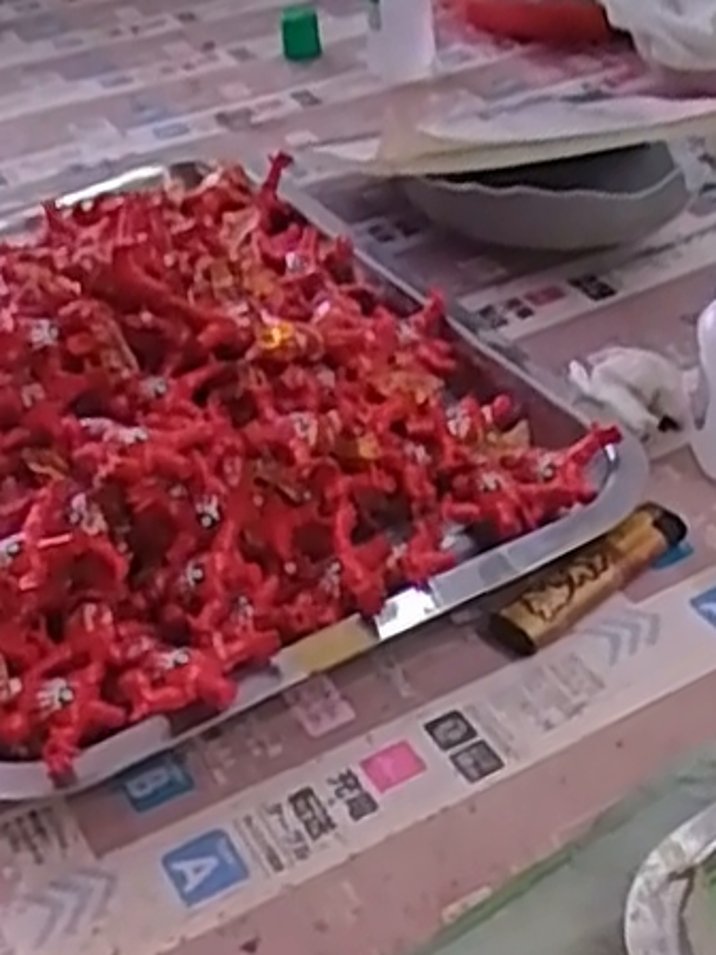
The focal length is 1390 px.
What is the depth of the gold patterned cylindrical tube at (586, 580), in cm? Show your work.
Endpoints: (495, 645), (676, 512)
True size ≈ 7.5 cm
Size in pixels = √((676 - 495)² + (645 - 512)²) = 225 px
Distance from the camera = focal length × true size / size in pixels = 1390 × 7.5 / 225 = 46.3 cm
